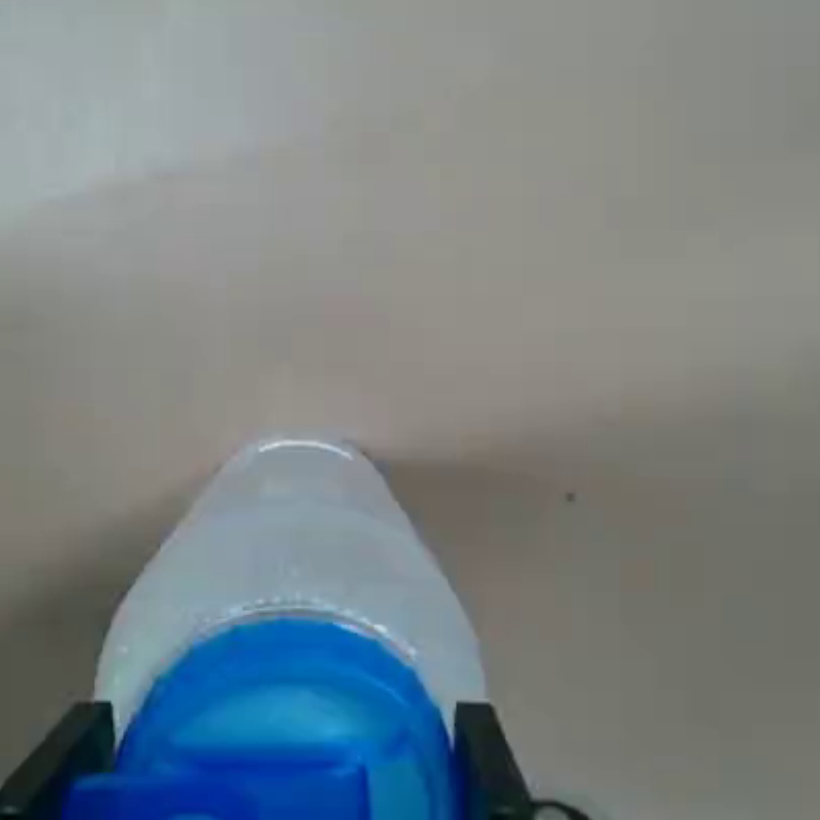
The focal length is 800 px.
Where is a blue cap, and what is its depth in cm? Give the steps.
Position in the image: (272, 810)
Edge pixels: (75, 786), (453, 786)
Size in the image = 453 − 75 = 378 px
True size ≈ 6.1 cm
Distance from the camera = focal length × true size / size in the image = 800 × 6.1 / 378 = 12.9 cm
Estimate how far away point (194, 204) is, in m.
0.34
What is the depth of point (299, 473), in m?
0.28
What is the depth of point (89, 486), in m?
0.38
